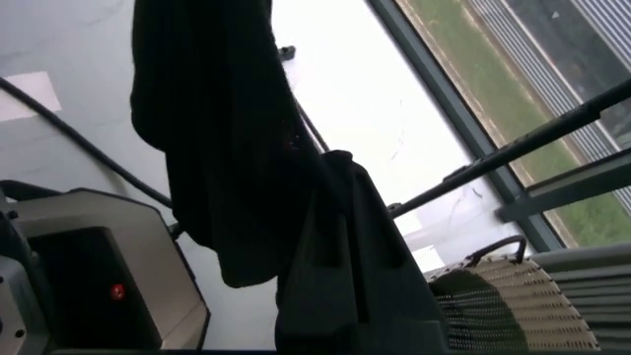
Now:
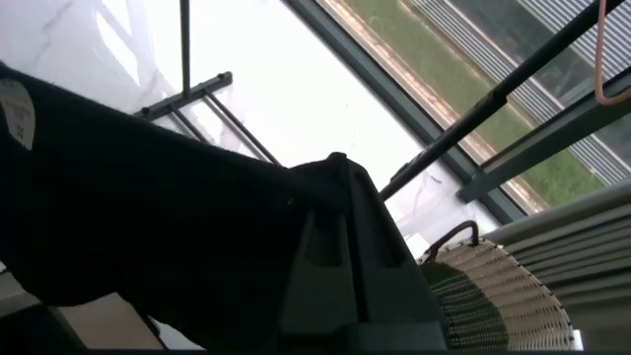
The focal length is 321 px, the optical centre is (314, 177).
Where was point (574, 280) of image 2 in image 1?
[608, 324]
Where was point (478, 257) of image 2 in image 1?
[516, 276]
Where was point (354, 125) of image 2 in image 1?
[404, 123]
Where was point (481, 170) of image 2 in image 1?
[527, 192]
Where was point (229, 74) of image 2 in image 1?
[292, 49]
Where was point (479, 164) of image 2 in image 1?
[525, 186]
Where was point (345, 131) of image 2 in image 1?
[395, 127]
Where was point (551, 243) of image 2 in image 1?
[591, 280]
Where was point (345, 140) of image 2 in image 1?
[393, 136]
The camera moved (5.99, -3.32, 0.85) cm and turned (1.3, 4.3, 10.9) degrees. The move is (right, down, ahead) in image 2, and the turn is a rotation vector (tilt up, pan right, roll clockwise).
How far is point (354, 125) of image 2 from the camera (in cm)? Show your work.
In image 1: (404, 123)
Lens distortion: small
Corrected for the turn = (404, 123) rotated by (-1.3, -4.3, -10.9) degrees = (368, 118)
Parallax in x = 368 - 354 = 14 px
Pixels from centre = 368 - 314 = 54 px
Depth = (focal length * move right - pixels from centre * move ahead) / parallax = (321 * 5.99 - 54 * 0.85) / 14 = (1922.79 - 45.9) / 14 = 1876.89 / 14 = 134.1 cm
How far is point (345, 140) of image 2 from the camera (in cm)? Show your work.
In image 1: (393, 136)
Lens distortion: small
Corrected for the turn = (393, 136) rotated by (-1.3, -4.3, -10.9) degrees = (360, 132)
Parallax in x = 360 - 345 = 15 px
Pixels from centre = 360 - 314 = 46 px
Depth = (focal length * move right - pixels from centre * move ahead) / parallax = (321 * 5.99 - 46 * 0.85) / 15 = (1922.79 - 39.1) / 15 = 1883.69 / 15 = 125.6 cm
